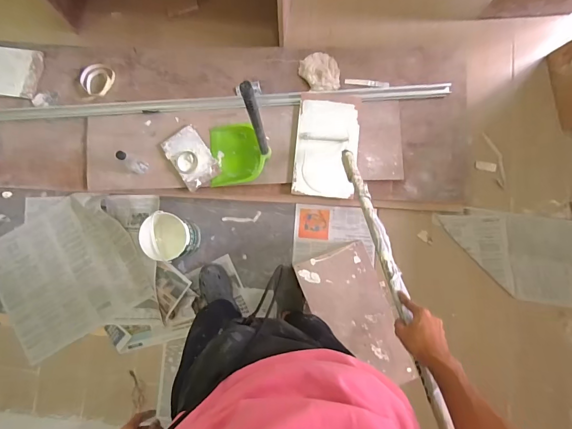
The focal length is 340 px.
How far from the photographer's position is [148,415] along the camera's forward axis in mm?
625

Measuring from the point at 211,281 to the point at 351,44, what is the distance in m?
1.152

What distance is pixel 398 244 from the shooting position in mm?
1375

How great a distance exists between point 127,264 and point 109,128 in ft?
1.912

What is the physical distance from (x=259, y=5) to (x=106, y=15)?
2.297ft

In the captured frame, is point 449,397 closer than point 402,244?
Yes

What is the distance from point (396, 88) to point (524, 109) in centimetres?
52.4

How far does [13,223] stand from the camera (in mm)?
1411

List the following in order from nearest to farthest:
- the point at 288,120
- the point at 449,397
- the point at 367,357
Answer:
1. the point at 449,397
2. the point at 367,357
3. the point at 288,120

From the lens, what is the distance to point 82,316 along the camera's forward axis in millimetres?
1392

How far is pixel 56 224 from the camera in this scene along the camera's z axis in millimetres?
1437

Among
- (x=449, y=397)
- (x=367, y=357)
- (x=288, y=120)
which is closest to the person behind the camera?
(x=449, y=397)

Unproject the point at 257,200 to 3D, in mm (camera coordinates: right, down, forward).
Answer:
(-121, -59, 1390)

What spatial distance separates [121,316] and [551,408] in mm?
1680

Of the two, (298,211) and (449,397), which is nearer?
(449,397)

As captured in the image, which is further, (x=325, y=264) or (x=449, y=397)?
(x=325, y=264)

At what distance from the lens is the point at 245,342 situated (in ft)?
1.801

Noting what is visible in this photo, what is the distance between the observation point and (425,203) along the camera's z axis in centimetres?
136.1

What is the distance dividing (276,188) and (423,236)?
0.606 m

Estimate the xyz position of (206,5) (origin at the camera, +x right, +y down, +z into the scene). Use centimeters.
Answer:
(-34.9, -91.3, 146.4)

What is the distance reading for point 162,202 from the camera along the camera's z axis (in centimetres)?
135.5

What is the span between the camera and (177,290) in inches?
51.73

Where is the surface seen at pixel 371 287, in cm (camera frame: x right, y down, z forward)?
(26.9, 23.2, 110.7)
